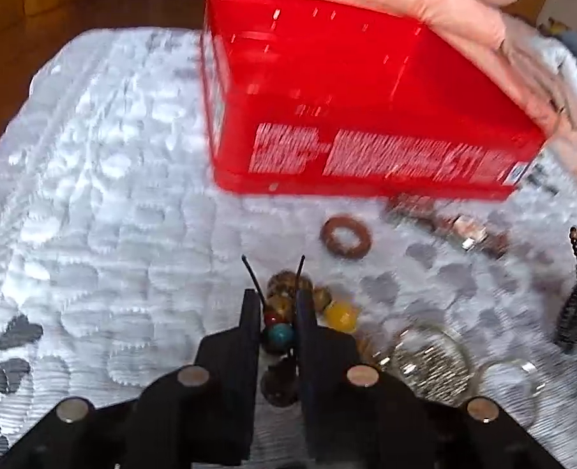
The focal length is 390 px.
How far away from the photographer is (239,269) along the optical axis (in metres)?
0.20

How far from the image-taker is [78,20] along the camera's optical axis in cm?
141.6

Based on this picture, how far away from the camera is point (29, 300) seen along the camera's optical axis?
5.92 inches

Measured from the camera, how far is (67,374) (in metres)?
0.14

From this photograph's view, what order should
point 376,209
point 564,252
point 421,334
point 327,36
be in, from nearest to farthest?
point 421,334 < point 376,209 < point 564,252 < point 327,36

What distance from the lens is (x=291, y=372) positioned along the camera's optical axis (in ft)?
0.38

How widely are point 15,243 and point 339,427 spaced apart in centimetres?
18.1

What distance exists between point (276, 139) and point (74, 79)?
20.0cm

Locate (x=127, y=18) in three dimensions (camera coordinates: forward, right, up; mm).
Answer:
(1527, -754, 1000)

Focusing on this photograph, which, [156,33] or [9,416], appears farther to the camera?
[156,33]

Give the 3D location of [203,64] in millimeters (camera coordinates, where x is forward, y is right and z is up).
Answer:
(309, -73, 145)

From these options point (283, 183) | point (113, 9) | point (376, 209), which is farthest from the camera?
point (113, 9)

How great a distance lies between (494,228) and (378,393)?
246mm

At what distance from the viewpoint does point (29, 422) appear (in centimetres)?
11.7

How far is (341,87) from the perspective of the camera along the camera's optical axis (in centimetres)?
35.8

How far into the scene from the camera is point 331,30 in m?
0.38

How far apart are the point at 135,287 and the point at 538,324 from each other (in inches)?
9.45

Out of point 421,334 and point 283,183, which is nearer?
point 421,334

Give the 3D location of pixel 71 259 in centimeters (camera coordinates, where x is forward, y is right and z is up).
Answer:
(17.2, -10.6, -1.3)

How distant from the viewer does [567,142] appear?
2.586 feet

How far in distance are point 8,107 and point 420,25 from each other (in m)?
1.17

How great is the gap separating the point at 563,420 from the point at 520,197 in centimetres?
20.7
